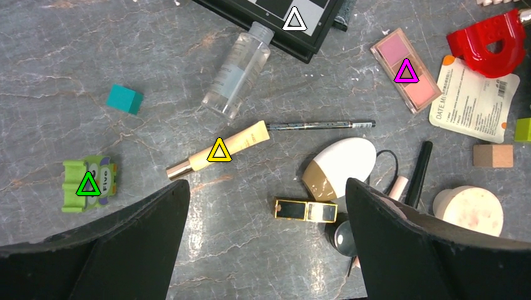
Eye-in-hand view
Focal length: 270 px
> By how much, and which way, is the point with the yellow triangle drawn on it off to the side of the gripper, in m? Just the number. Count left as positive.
0.054
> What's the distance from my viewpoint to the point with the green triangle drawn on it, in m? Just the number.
0.253
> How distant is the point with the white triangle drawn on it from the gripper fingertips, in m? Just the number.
0.227
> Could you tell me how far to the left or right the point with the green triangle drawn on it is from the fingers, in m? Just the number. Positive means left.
0.169
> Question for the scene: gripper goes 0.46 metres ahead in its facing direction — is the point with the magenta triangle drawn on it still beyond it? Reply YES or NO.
NO
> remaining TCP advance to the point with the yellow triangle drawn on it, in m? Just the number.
0.119
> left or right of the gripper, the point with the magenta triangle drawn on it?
right
